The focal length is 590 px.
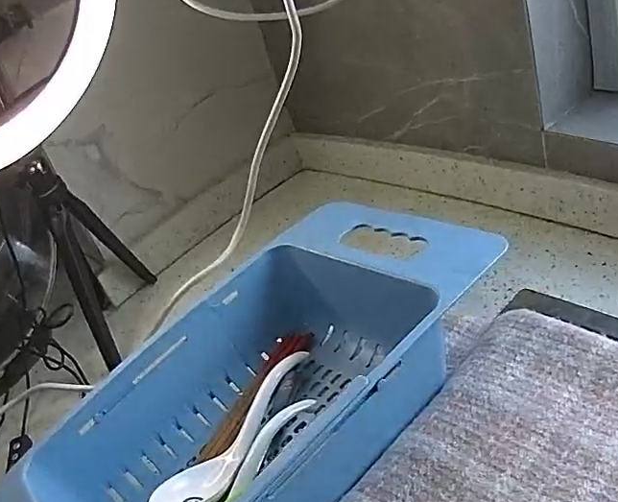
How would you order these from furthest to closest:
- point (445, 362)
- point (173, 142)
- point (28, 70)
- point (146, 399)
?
point (173, 142), point (28, 70), point (146, 399), point (445, 362)

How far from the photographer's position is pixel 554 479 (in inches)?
10.38

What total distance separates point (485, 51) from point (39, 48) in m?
0.40

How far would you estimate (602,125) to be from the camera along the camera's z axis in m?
0.46

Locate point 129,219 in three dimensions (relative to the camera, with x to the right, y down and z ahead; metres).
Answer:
(-0.200, -0.040, 0.637)

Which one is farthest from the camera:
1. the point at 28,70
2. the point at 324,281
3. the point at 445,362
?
the point at 28,70

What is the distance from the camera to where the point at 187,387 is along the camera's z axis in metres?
0.43

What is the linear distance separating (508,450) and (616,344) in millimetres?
97

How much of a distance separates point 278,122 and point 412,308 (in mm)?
433

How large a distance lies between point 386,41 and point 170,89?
24.1cm

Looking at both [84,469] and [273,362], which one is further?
[273,362]

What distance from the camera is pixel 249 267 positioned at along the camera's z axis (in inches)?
17.66

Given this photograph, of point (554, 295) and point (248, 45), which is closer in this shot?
point (554, 295)

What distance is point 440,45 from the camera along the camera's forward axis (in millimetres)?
512

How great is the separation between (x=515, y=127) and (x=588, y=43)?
122 millimetres

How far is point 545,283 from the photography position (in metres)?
0.45

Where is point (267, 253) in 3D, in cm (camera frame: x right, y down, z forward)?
(-3.2, 0.2, 45.8)

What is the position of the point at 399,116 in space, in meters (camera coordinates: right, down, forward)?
(0.090, -0.142, 0.606)

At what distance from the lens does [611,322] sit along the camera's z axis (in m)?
0.39

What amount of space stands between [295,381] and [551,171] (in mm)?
287

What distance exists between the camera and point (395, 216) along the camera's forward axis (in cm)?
43.6

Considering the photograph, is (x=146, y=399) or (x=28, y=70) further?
(x=28, y=70)

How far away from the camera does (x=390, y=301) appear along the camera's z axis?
38.7cm
